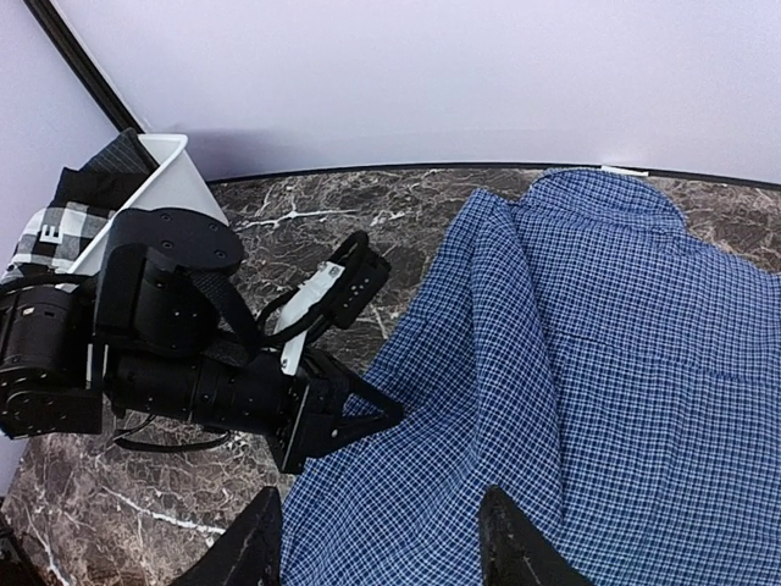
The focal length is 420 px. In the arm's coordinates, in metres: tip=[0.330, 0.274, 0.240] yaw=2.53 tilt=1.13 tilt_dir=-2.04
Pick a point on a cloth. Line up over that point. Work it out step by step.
Cloth: pixel (579, 360)
Where the gripper would land: (473, 546)
Error right in the picture ≈ 0.104 m
Error up in the picture ≈ 0.135 m
Picture right, in the arm's axes = (cos(yaw), sin(yaw)) = (cos(2.53), sin(2.53)) = (-0.819, 0.574)
Picture up, in the arm's axes = (-sin(yaw), cos(yaw)) = (-0.574, -0.819)
Move = error right × picture right + error up × picture up = 0.104 × (-0.819, 0.574) + 0.135 × (-0.574, -0.819) = (-0.163, -0.051) m
Target = tip + move = (0.330, 0.274) + (-0.163, -0.051) = (0.167, 0.223) m
Distance to move = √((-0.163)² + (-0.051)²) = 0.171 m
Lined up already (within 0.02 m)? 0.171 ≥ 0.02, so no
